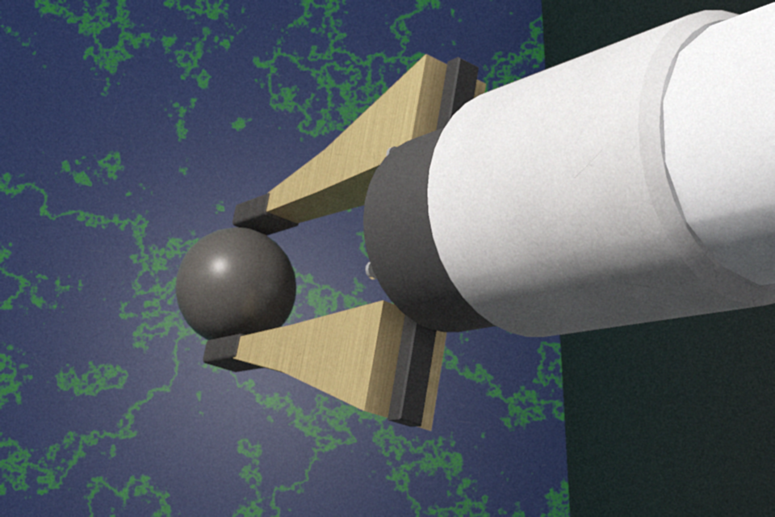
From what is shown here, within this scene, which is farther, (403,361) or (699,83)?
(403,361)

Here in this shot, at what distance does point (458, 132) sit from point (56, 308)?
4.307 feet

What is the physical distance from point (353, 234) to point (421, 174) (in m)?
1.244

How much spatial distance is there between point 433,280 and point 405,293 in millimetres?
14

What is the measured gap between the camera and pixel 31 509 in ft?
4.950

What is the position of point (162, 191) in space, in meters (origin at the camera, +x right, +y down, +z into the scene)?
(-0.277, -0.082, 1.586)

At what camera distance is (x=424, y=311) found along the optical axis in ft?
1.131

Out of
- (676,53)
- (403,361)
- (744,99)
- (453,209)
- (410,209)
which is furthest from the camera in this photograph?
(403,361)

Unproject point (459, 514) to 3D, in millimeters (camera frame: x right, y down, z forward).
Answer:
(85, 299, 1505)

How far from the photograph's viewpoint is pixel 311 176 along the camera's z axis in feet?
1.387

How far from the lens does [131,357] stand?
1544mm

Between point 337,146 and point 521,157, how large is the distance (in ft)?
0.430

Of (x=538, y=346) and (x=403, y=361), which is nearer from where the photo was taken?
(x=403, y=361)

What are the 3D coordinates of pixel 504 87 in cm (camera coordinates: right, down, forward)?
(2.9, -4.3, 32.1)

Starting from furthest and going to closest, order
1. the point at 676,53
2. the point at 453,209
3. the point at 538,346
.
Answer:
the point at 538,346, the point at 453,209, the point at 676,53

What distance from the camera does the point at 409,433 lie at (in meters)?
1.524

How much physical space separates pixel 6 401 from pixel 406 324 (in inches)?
50.10

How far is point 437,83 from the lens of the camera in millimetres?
381

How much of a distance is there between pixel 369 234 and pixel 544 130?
0.244 feet

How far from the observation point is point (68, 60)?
5.319 ft

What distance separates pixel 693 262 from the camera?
0.265 metres

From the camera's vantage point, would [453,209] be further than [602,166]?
Yes

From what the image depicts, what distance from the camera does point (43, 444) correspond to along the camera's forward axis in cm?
152.4
